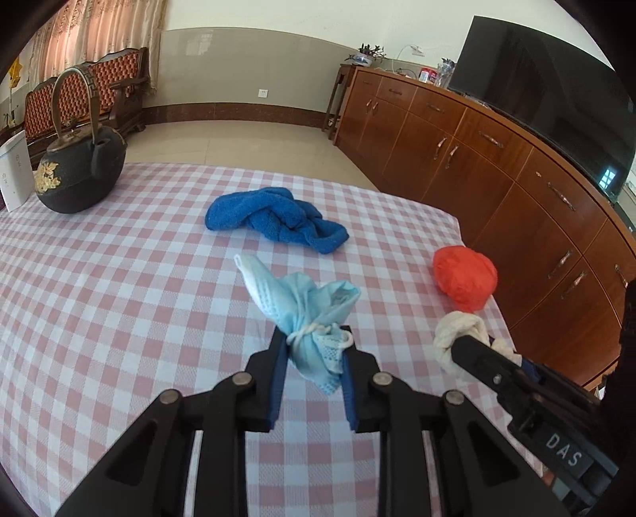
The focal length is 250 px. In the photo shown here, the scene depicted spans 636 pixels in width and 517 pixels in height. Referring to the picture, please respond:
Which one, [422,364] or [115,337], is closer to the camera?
[115,337]

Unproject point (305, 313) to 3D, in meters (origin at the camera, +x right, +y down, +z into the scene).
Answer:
(-0.002, 0.019, 0.110)

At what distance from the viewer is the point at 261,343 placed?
0.162 m

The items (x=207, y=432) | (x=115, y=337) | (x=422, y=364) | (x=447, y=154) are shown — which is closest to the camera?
(x=207, y=432)

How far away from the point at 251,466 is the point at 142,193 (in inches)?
12.34

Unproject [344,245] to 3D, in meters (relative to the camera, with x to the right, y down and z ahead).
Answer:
(0.035, -0.026, 0.252)

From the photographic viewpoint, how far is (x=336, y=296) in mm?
128

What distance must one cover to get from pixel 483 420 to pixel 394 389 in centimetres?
3.3

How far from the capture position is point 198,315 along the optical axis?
0.164 metres

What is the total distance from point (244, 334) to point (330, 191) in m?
0.239

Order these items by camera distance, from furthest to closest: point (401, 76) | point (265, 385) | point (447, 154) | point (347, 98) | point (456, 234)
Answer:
point (347, 98)
point (401, 76)
point (447, 154)
point (456, 234)
point (265, 385)

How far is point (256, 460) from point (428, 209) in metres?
0.414

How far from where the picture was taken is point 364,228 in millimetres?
284

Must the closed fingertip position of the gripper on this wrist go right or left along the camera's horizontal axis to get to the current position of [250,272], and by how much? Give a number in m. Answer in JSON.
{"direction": "left", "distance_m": 0.028}

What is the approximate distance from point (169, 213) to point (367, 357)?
24.8 cm

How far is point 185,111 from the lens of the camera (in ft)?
5.602

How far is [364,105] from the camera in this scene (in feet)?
4.677

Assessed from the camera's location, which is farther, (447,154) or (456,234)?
(447,154)

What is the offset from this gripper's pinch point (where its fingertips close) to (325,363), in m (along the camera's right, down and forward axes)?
(0.006, 0.005, -0.032)

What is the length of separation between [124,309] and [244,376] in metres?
0.142

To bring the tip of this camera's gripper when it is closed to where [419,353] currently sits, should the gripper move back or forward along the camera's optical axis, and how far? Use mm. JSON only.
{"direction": "forward", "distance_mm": 49}

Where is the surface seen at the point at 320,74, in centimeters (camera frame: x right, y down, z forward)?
(9.5, -188.6, 177.3)

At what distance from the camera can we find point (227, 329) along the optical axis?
0.162 m

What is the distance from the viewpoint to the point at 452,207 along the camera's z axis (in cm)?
93.7

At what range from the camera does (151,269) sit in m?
0.179

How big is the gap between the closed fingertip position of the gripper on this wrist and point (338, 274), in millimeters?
100
